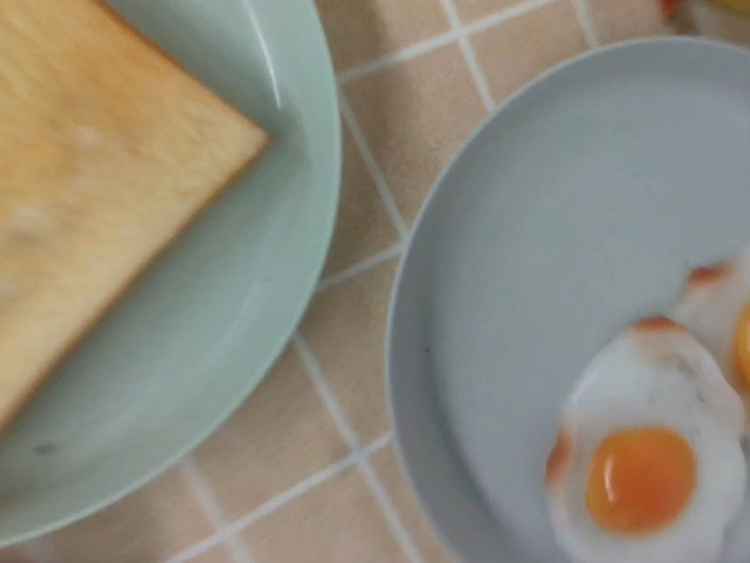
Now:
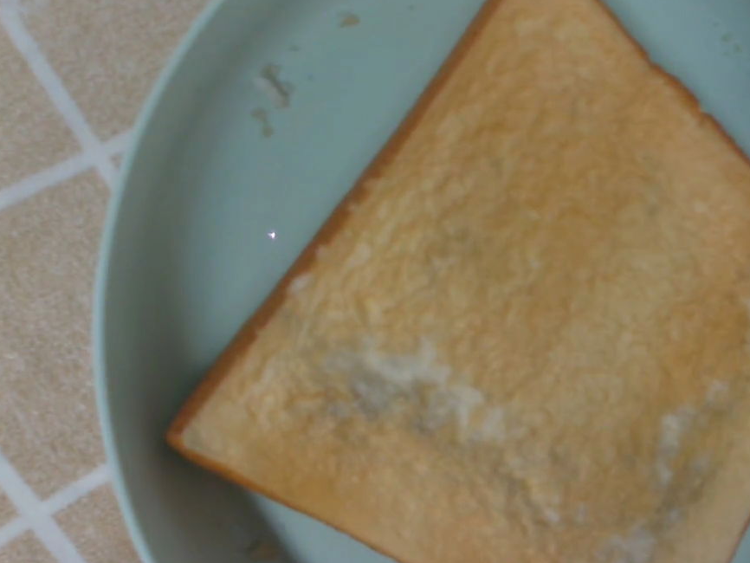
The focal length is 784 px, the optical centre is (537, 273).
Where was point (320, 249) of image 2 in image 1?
out of view
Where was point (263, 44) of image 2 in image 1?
out of view
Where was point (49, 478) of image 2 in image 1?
out of view
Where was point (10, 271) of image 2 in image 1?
out of view
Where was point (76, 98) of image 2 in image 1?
out of view
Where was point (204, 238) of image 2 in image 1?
out of view
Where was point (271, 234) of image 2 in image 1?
out of view
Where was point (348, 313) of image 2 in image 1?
out of view
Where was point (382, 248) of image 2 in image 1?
out of view
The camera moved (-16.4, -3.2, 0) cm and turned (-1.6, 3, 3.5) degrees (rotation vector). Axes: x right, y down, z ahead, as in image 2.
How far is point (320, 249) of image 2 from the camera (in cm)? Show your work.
In image 1: out of view, so can't triangulate
Depth by eye ≈ 14.0 cm
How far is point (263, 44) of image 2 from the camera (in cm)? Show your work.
In image 1: out of view, so can't triangulate
Depth by eye ≈ 14.7 cm
